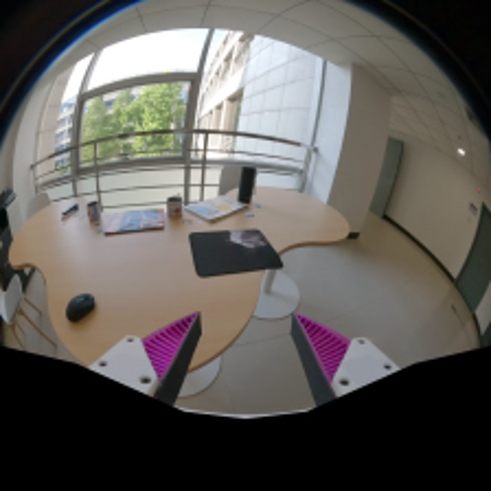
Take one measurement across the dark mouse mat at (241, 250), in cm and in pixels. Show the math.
True size ≈ 28.4 cm
Edge pixels: (193, 256), (269, 247)
Size in the image = √((269 - 193)² + (256 - 247)²) = 77 px
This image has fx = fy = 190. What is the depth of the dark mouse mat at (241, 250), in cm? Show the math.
Depth = focal length × true size / size in the image = 190 × 28.4 / 77 = 70.1 cm
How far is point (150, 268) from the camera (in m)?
0.54
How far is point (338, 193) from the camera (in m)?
2.13
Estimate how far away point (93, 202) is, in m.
0.70
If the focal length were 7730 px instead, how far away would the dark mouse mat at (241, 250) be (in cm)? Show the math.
Depth = focal length × true size / size in the image = 7730 × 28.4 / 77 = 2851.1 cm
